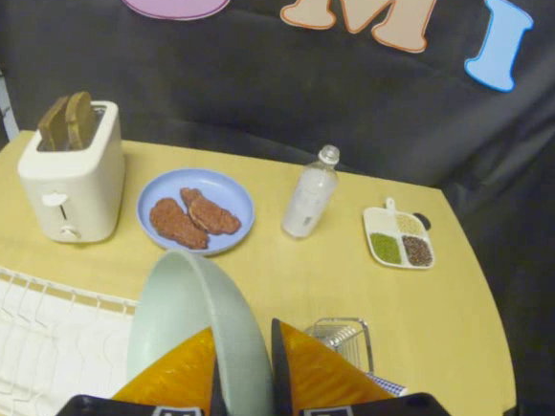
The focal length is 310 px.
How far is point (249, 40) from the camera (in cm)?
63.2
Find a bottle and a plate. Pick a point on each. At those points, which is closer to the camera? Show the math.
Bottle: at (315, 186), depth ≈ 48.8 cm
Plate: at (217, 186), depth ≈ 62.5 cm
Comparison: 48.8 < 62.5
Answer: bottle
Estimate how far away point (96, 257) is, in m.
0.462
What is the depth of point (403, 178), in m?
0.871
